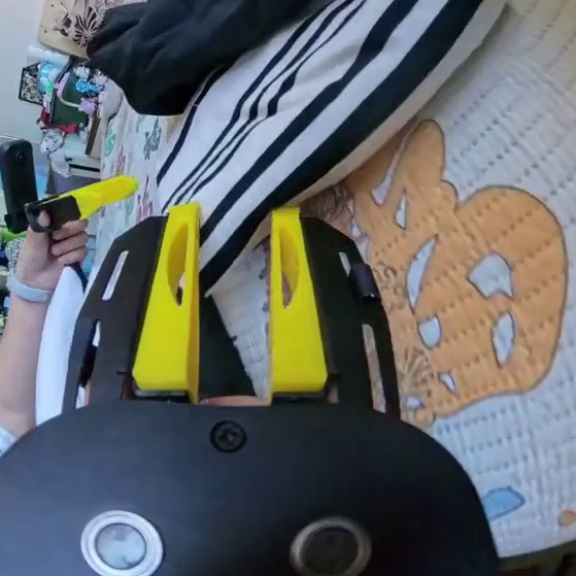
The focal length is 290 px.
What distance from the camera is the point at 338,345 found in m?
0.07

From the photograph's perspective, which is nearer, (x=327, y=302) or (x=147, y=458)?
(x=147, y=458)

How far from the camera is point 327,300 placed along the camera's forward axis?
0.275 feet

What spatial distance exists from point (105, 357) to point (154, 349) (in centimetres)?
1.3

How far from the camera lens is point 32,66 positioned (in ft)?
3.79

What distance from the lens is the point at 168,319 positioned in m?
0.07

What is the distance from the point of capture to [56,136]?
1569 mm

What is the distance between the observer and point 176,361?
0.07 meters

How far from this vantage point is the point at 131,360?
64mm

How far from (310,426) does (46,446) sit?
0.171ft

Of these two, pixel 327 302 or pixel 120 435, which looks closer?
pixel 120 435

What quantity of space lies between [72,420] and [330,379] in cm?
5.7

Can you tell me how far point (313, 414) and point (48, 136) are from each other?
2.64 m

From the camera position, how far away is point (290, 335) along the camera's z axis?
0.07 metres

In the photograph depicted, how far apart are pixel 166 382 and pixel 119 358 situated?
14mm

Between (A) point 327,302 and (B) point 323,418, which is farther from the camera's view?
(A) point 327,302

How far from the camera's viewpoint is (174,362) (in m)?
0.07

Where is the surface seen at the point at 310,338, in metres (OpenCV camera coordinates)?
(0.006, 0.013, 0.076)

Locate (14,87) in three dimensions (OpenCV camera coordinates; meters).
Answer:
(-2.192, -1.508, 1.235)

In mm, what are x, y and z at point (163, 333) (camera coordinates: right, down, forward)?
(-31, 13, 70)
